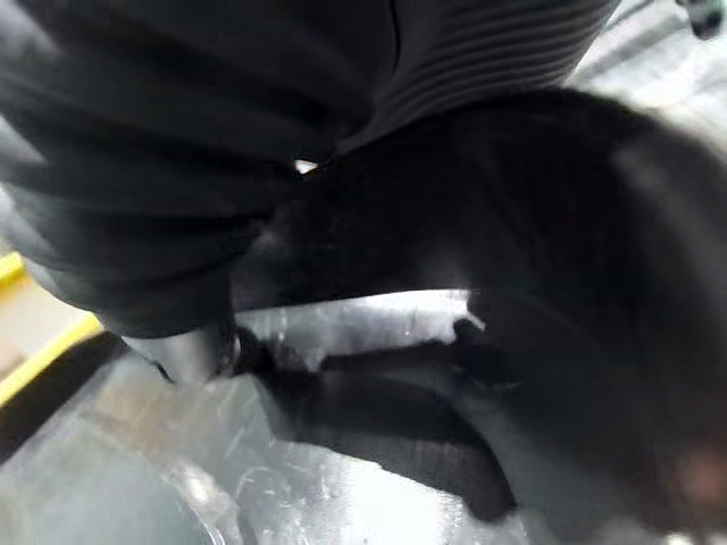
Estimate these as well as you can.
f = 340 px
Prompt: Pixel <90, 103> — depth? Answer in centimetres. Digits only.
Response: 3.1

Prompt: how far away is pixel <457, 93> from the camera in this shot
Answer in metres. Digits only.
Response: 0.092

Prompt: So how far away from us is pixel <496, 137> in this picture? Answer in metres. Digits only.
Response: 0.102

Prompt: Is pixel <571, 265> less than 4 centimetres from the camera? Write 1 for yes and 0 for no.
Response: 0

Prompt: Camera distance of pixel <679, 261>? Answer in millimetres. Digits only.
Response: 82

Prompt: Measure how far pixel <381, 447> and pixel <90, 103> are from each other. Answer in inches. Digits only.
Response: 3.4

